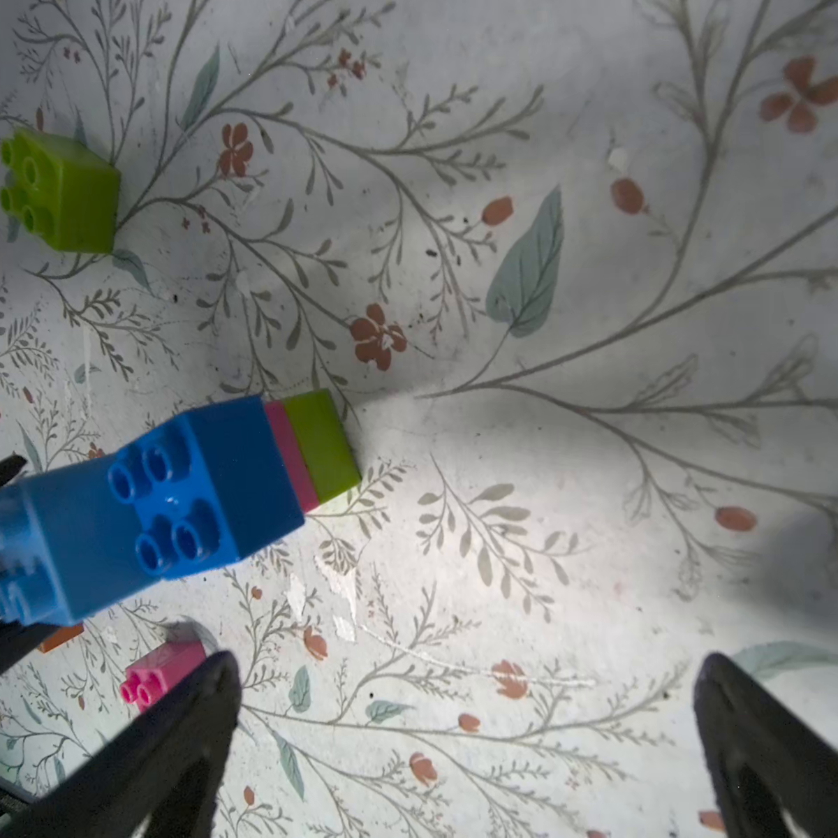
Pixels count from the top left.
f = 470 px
hand-frame displacement to the blue square lego brick at 201,475	5.7 cm left, then 3.3 cm up, then 1.9 cm forward
fingers to the pink brick at 154,673 forward along the approach axis	7.2 cm
fingertip-to-lime green plastic brick at 61,190 displacement	14.8 cm left, then 7.9 cm up, then 11.9 cm forward
